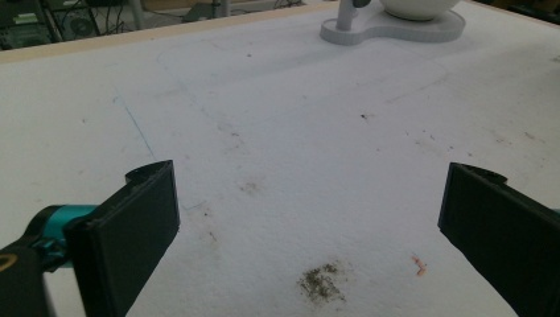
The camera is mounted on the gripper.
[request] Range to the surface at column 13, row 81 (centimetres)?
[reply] Estimated at 26.9 cm.
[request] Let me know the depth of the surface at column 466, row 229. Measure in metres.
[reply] Close to 0.085 m.
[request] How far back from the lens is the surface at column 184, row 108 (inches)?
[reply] It's about 10.0 in away.
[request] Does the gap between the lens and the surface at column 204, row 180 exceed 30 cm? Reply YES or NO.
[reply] NO
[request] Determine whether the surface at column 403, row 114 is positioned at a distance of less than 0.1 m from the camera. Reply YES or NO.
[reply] NO
